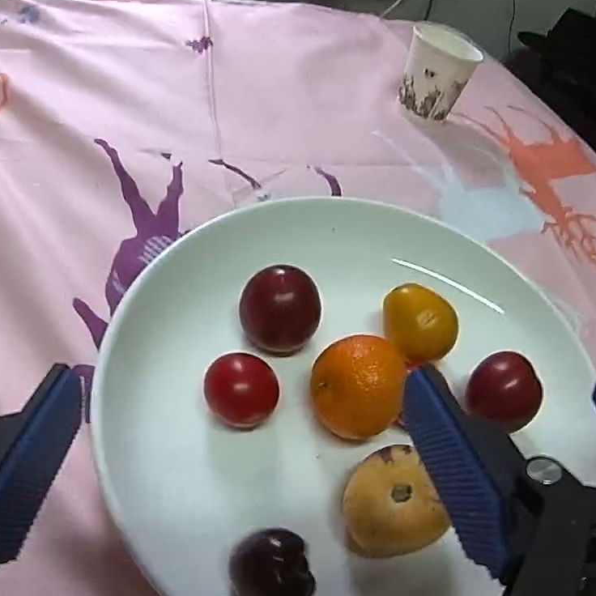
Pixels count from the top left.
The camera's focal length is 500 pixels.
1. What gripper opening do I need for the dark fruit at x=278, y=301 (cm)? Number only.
4.1
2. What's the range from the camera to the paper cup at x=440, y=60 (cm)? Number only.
40.2
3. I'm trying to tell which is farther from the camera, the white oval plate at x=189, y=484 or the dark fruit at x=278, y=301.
dark fruit
